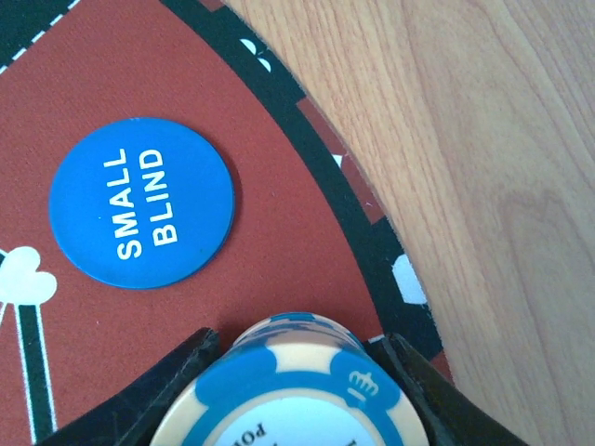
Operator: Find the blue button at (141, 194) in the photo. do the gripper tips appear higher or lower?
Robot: lower
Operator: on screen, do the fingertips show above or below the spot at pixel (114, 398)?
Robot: above
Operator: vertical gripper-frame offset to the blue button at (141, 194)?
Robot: up: 3.4 cm
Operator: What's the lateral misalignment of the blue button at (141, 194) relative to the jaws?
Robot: left: 4.4 cm
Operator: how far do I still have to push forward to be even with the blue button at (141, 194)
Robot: 2.1 cm
